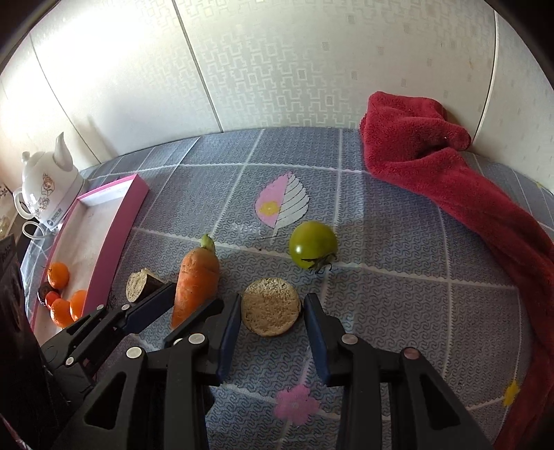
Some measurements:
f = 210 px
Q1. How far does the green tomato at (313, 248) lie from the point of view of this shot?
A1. 0.131m

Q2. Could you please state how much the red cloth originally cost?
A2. The price cannot be determined from the photo.

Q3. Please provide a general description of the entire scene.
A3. A black robotic gripper is positioned over a grey-blue surface with a pattern of pale lines, with a round, pale orange-brown object between its fingers. Around it are a green round object, an orange carrot-shaped object and several flat decorations, while a pink-edged tray holding small round objects and a white teapot appear on the left. A dark red cloth lies along the right side, and a pale wall stands behind.

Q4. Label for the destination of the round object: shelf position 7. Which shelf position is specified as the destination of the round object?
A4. Shelf position 7.

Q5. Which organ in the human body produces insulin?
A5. The pancreas.

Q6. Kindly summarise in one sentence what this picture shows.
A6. The picture shows a black gripper above a line-patterned surface on which food-like objects, a tray and a red cloth are arranged.

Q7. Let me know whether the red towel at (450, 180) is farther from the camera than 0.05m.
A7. Yes

